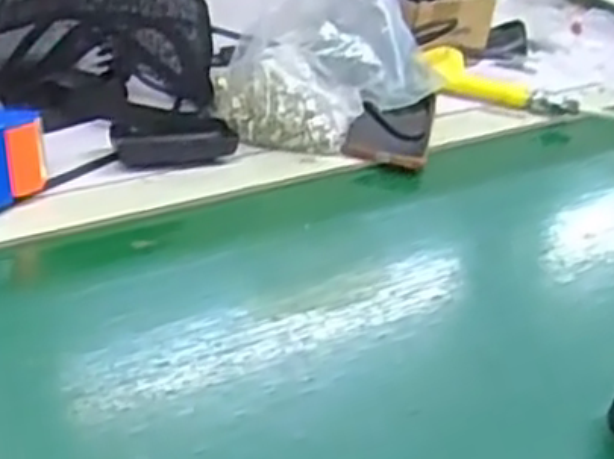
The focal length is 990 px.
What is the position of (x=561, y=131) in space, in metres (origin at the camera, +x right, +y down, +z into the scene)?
(0.276, -0.106, 1.114)

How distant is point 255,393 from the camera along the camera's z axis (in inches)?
24.80

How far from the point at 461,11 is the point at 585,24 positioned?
30.3 centimetres

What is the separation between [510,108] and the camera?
1079 millimetres

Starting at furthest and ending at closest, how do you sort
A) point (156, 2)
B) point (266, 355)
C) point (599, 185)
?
point (599, 185) > point (156, 2) > point (266, 355)

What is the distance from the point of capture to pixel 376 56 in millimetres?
876

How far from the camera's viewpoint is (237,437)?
590 millimetres

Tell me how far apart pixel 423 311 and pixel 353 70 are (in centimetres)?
25.1

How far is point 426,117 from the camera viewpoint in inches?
41.40

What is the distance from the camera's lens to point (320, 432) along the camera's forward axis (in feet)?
2.003

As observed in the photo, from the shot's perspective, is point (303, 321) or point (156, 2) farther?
point (156, 2)

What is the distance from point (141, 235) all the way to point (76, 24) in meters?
0.333

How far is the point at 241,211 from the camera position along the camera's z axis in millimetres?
832

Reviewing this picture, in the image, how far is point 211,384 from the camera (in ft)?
2.075

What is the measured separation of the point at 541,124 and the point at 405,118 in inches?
5.73

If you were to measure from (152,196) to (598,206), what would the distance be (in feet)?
1.722

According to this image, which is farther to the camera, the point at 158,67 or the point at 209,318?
the point at 158,67

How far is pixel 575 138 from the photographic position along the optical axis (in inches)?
43.69

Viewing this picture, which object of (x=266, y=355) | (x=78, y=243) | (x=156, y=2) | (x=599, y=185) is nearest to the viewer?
(x=266, y=355)

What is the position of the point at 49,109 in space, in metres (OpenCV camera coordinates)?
(-0.234, -0.109, 0.888)

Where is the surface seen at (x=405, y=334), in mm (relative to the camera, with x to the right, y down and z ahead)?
(71, 77, 726)

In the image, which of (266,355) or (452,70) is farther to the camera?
(452,70)

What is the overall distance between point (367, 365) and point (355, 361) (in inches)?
0.40
